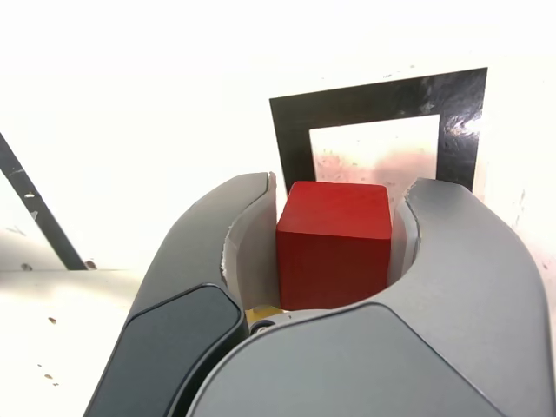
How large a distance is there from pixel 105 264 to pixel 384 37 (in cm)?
24.1

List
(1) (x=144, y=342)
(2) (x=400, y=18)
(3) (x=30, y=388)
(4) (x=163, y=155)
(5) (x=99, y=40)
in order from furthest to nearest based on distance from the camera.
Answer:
1. (3) (x=30, y=388)
2. (4) (x=163, y=155)
3. (5) (x=99, y=40)
4. (2) (x=400, y=18)
5. (1) (x=144, y=342)

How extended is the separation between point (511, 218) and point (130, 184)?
0.22 metres

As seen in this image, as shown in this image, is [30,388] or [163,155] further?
[30,388]

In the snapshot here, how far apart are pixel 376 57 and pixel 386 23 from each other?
1.4 centimetres

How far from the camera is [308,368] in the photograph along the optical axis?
2.12 inches

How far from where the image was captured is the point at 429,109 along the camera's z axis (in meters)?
0.16

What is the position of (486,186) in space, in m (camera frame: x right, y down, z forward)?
(0.109, -0.012, 0.173)

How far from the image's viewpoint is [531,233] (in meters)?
0.18

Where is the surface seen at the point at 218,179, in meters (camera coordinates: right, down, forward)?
(-0.034, -0.017, 0.199)

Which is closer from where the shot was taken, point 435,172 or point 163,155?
point 435,172

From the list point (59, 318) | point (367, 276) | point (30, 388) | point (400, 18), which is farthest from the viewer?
point (30, 388)

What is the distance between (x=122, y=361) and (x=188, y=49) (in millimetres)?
147

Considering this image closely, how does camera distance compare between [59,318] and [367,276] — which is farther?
[59,318]

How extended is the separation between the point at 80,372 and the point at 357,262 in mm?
378

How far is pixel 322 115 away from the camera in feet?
0.55

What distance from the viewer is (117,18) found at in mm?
161

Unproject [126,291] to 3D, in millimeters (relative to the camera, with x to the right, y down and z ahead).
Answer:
(-120, 66, 272)

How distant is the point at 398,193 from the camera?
18.3 cm

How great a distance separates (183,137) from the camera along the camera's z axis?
0.19 metres

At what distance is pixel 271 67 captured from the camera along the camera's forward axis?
0.16m

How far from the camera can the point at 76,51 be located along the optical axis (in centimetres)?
17.3
